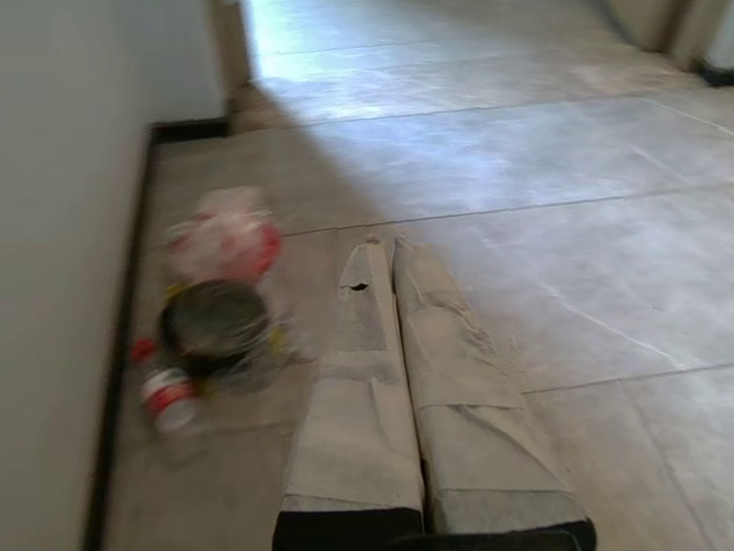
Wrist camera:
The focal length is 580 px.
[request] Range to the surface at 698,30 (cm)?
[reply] Roughly 146.6 cm from the viewpoint.
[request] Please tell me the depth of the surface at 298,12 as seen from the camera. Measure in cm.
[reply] The camera is 182.0 cm from the surface at 298,12.
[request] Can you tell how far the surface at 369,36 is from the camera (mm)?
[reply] It's 1703 mm away.
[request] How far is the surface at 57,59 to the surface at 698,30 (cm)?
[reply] Around 143.2 cm, point to point.
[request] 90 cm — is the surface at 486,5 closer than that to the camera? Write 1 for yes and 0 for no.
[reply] 0
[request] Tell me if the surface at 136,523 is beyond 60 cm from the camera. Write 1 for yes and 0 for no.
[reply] 1
